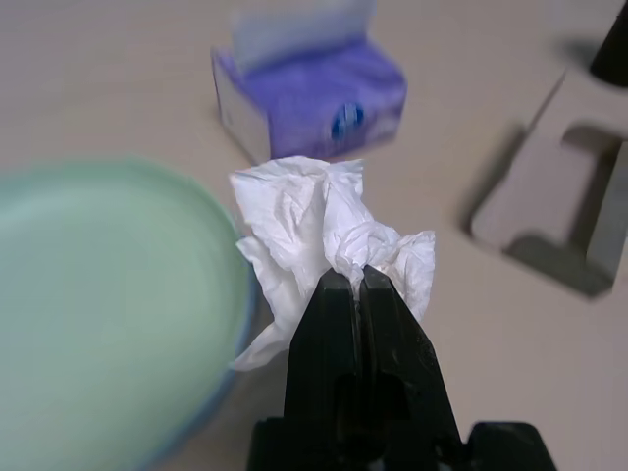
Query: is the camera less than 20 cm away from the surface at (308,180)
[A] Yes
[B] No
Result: [A]
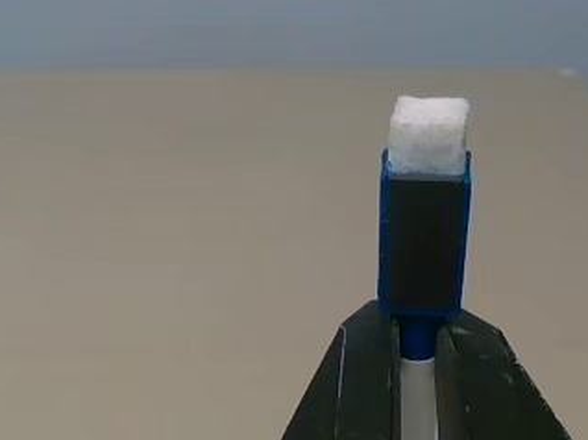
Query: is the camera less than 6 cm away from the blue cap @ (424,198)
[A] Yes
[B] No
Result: [B]
